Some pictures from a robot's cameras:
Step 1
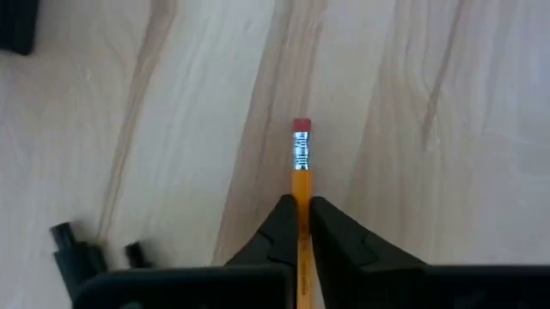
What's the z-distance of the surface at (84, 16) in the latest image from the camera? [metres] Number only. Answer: 0.094
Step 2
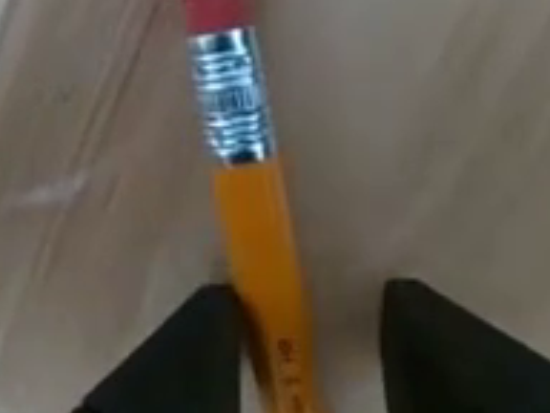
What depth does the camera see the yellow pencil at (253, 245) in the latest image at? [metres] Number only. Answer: 0.097
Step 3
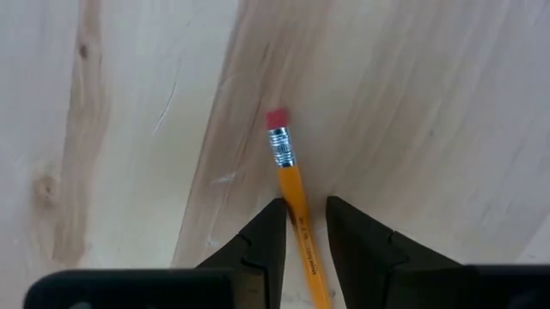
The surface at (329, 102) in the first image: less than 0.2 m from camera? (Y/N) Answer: Y
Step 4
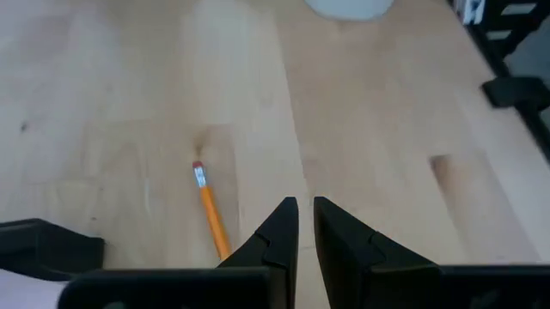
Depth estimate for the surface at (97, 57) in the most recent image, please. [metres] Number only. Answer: 0.240
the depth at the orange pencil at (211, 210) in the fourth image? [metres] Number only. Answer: 0.178
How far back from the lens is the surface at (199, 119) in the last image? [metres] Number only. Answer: 0.215
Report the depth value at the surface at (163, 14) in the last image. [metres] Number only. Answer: 0.267
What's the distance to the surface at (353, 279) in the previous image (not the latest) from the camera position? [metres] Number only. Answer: 0.076
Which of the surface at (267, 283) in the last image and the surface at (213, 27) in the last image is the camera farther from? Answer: surface at (213, 27) in the last image
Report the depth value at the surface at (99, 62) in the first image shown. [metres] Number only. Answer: 0.095
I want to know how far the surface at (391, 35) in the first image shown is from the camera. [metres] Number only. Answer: 0.097
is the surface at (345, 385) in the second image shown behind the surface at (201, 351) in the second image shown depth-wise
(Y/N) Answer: Y
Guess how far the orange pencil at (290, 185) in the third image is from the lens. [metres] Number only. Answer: 0.095
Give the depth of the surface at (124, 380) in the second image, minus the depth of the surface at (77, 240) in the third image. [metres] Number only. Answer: -0.026
